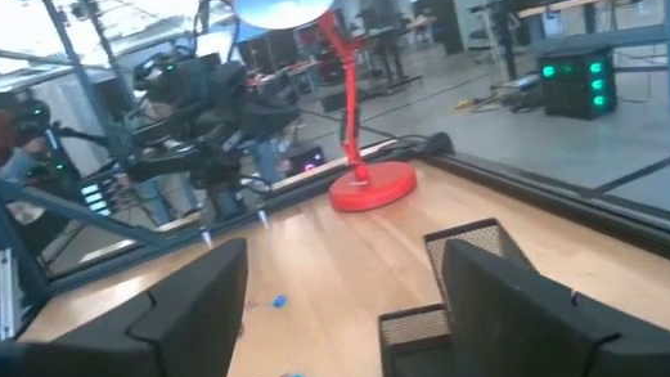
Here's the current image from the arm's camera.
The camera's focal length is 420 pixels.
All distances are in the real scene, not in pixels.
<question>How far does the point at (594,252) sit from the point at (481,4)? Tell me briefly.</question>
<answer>Roughly 3.9 m in a straight line.</answer>
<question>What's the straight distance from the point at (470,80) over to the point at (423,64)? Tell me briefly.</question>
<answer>Roughly 0.5 m in a straight line.</answer>
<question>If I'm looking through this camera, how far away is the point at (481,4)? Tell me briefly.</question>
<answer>It's roughly 3.7 m from the lens.</answer>
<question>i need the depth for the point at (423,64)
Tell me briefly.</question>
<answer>About 4.3 m from the camera.</answer>
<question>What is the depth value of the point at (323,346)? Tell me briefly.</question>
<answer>Around 0.4 m.</answer>
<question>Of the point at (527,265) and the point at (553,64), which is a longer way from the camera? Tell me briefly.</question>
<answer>Looks like the point at (553,64).</answer>
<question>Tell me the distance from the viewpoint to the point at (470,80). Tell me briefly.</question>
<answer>The point at (470,80) sits about 4.1 m away.</answer>
